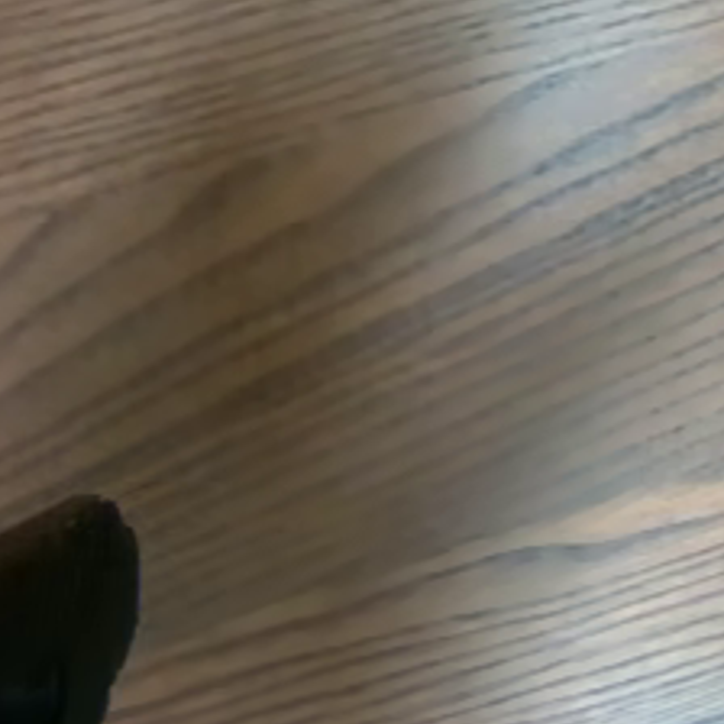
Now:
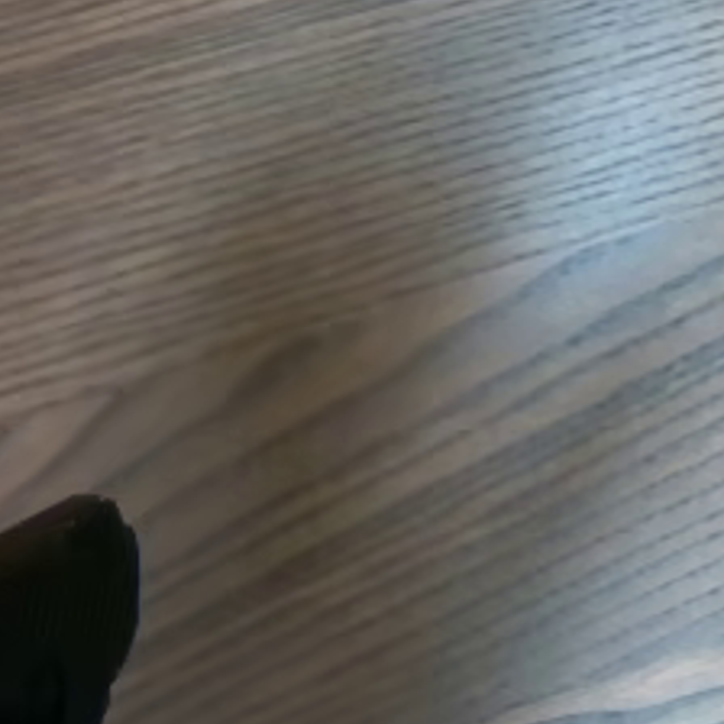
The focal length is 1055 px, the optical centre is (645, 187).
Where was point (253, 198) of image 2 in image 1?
[196, 9]
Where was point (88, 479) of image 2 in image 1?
[24, 306]
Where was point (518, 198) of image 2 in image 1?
[483, 18]
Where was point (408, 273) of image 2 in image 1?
[364, 94]
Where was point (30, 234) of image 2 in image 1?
out of view
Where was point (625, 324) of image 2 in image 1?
[593, 154]
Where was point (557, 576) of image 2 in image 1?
[519, 411]
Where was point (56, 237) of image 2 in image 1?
out of view
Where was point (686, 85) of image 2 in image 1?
out of view
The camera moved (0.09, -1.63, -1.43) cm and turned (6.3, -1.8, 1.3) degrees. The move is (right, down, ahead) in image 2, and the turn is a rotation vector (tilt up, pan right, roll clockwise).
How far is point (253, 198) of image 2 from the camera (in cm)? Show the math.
In image 1: (196, 9)
Lens distortion: small
Without the rotation = (196, 9) rotated by (-6.3, 1.8, -1.3) degrees = (237, 138)
Shift in y = 138 - 198 = -60 px
Pixels from centre = 138 - 187 = -49 px
Depth = (focal length * move down - pixels from centre * move ahead) / shift = (1055 * (-1.63) - (-49) * (-1.43)) / (-60) = (-1719.65 - 70.07) / (-60) = -1789.72 / (-60) = 29.8 cm
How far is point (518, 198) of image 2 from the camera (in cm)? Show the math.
In image 1: (483, 18)
Lens distortion: small
Without the rotation = (483, 18) rotated by (-6.3, 1.8, -1.3) degrees = (516, 139)
Shift in y = 139 - 198 = -59 px
Pixels from centre = 139 - 187 = -48 px
Depth = (focal length * move down - pixels from centre * move ahead) / shift = (1055 * (-1.63) - (-48) * (-1.43)) / (-59) = (-1719.65 - 68.64) / (-59) = -1788.29 / (-59) = 30.3 cm
